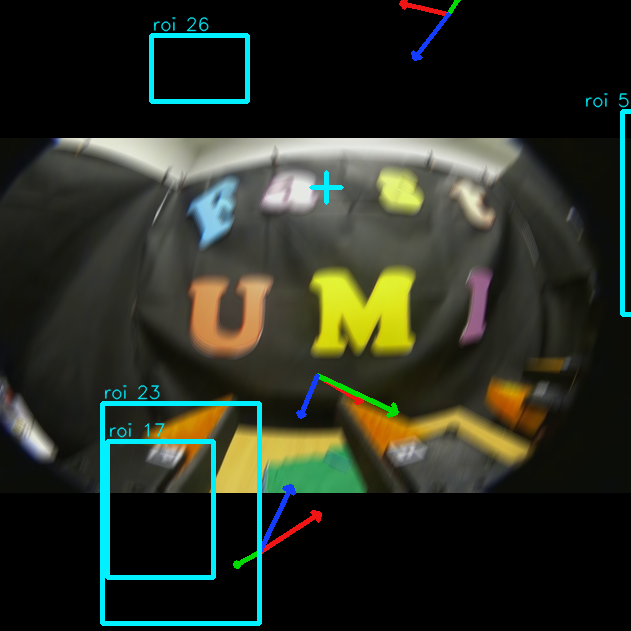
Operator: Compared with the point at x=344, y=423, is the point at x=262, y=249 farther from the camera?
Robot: yes
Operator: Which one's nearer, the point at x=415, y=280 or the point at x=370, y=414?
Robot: the point at x=370, y=414
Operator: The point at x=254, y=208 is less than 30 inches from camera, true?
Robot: yes
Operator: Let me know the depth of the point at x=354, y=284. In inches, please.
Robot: ~20.2 inches
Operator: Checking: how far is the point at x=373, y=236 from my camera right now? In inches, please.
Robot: ~20.2 inches
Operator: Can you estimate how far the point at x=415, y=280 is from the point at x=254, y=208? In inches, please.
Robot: ~22.9 inches
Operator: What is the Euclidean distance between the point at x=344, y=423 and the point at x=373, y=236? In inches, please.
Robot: ~21.8 inches
